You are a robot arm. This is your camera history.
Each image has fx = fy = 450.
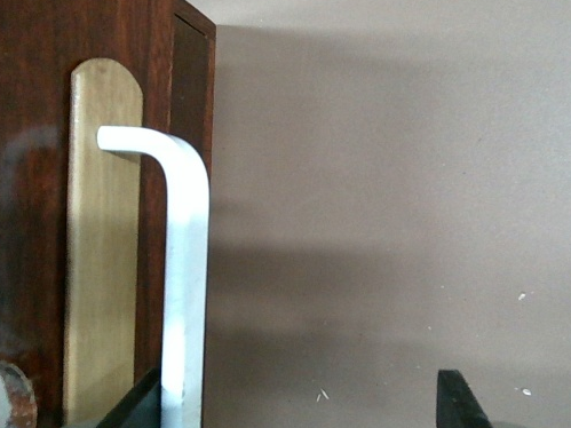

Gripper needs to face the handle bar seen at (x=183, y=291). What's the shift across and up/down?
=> left 0.031 m; up 0.048 m
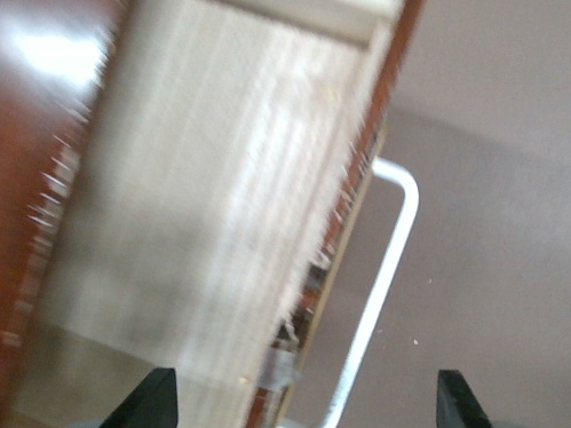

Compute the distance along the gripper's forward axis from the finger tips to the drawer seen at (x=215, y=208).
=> 0.131 m
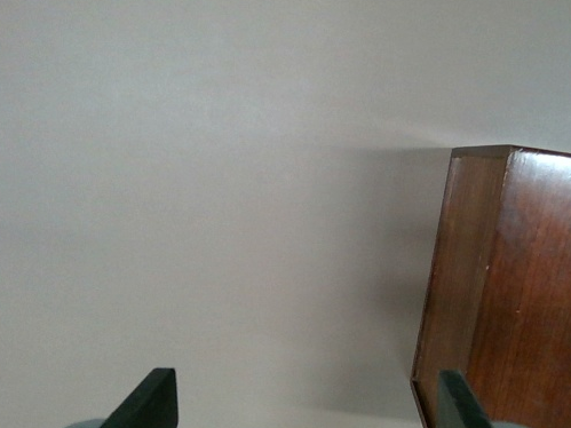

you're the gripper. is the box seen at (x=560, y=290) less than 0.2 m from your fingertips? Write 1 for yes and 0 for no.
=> 0
